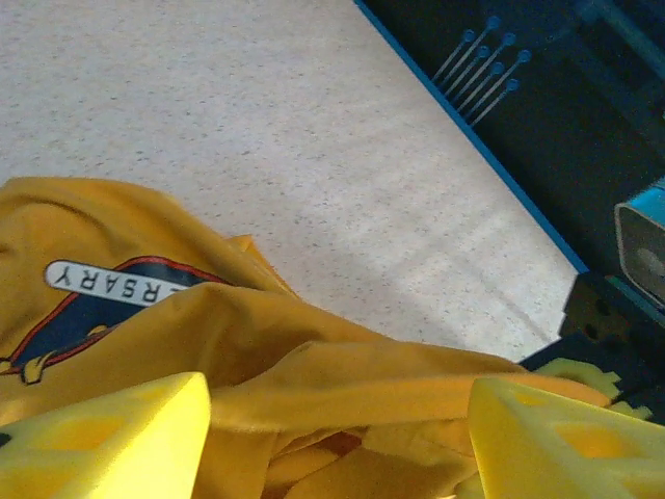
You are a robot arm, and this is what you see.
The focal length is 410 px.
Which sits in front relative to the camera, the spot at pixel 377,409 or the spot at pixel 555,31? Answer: the spot at pixel 377,409
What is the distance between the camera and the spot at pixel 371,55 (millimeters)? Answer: 664 millimetres
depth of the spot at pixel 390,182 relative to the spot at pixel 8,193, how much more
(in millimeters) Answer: 276 millimetres
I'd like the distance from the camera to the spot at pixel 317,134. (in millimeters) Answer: 510 millimetres
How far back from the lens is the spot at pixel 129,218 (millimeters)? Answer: 279 millimetres
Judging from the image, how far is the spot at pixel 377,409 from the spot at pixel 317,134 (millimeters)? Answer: 424 millimetres
